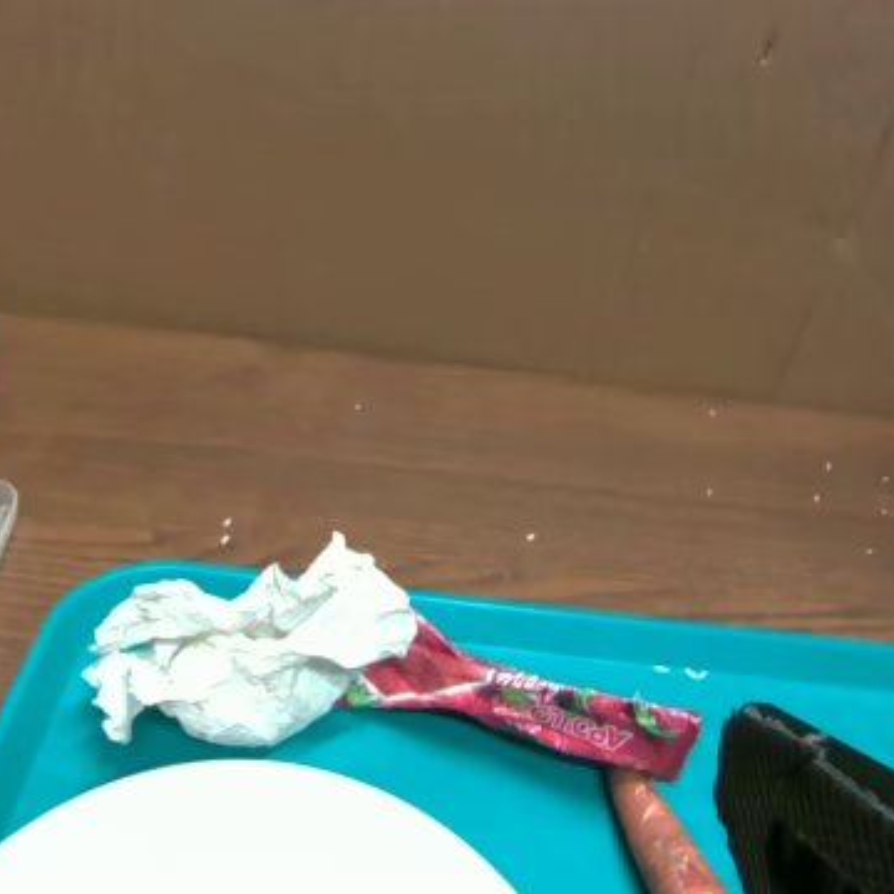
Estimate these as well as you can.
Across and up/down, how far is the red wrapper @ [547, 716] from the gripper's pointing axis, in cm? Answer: 7.5 centimeters right, then 14.1 centimeters down
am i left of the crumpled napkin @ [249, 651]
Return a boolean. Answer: False
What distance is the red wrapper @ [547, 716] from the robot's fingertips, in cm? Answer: 21.7 centimeters
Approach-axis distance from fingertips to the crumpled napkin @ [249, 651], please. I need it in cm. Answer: 14.7 centimeters
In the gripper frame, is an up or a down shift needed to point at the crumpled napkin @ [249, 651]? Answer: Down
